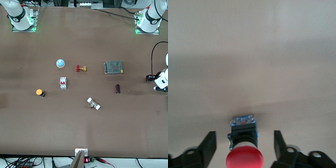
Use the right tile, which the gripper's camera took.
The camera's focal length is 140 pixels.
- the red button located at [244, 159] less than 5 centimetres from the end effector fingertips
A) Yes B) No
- A
